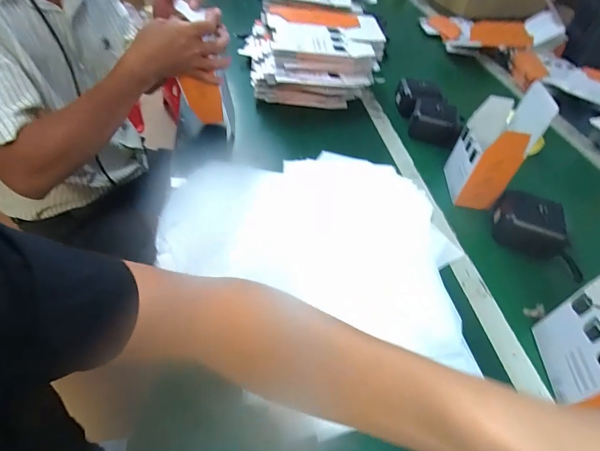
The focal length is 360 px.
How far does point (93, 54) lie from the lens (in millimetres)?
683

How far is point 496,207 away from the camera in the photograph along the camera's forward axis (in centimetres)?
59.0

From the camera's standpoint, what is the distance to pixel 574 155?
29.41 inches

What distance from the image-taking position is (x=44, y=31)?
55.6cm

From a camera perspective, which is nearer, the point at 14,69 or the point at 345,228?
the point at 14,69

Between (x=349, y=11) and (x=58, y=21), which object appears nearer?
(x=58, y=21)

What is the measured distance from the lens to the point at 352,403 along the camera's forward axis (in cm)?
21.4

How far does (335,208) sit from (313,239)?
73mm

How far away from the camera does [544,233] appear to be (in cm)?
52.1

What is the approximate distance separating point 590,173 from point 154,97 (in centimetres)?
220.2

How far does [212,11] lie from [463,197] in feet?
1.675

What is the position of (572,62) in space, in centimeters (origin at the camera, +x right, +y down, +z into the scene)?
(72.1, -43.2, 94.8)

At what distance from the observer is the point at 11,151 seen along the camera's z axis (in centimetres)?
49.8

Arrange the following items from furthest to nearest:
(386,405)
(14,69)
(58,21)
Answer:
(58,21)
(14,69)
(386,405)

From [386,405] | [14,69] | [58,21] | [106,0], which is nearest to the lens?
[386,405]

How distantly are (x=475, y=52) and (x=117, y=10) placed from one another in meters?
0.955

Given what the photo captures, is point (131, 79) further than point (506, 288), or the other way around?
point (506, 288)

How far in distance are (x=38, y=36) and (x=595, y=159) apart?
103.1 centimetres

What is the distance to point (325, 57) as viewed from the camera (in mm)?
679

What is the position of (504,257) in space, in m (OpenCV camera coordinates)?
(0.341, 0.054, 0.596)

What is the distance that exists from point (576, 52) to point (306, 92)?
773mm

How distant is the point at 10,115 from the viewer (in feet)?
1.520

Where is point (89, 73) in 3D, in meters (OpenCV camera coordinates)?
(-0.399, -0.287, 0.676)
